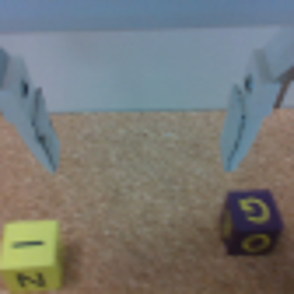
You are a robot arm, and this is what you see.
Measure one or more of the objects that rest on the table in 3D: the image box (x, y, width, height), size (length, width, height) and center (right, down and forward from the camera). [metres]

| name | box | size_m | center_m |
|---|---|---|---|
| purple cube | [220, 189, 64, 67] | [0.036, 0.035, 0.036] | [0.076, 0.058, 0.277] |

